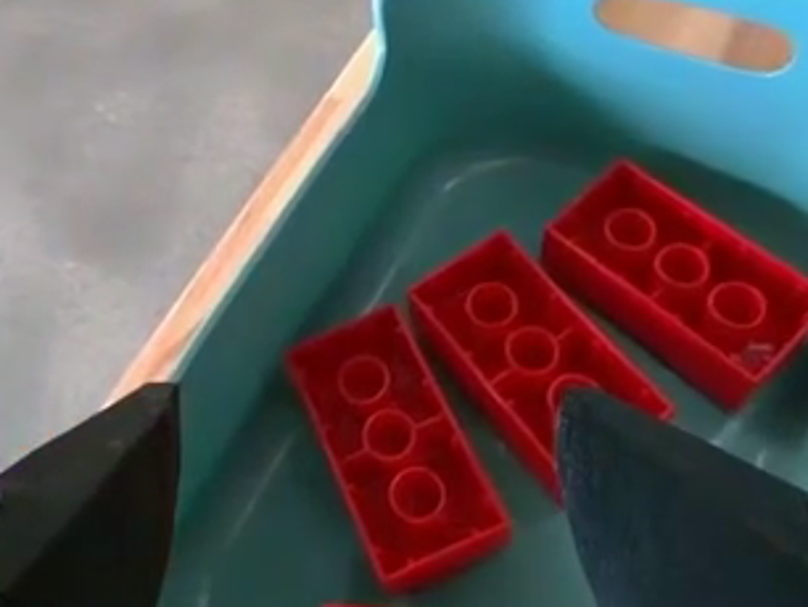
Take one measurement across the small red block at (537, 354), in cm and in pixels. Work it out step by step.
Actual span ≈ 3.4 cm
Opposite edges: (480, 402), (585, 314)
Span in the image = √((585 − 480)² + (402 − 314)²) = 137 px
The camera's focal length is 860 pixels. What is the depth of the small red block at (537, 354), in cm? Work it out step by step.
Distance = focal length × actual span ÷ span in the image = 860 × 3.4 ÷ 137 = 21.3 cm
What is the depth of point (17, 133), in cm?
144.8
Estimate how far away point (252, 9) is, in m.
1.503
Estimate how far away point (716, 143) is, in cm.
22.5
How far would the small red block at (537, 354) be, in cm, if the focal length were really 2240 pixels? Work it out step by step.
Distance = focal length × actual span ÷ span in the image = 2240 × 3.4 ÷ 137 = 55.6 cm
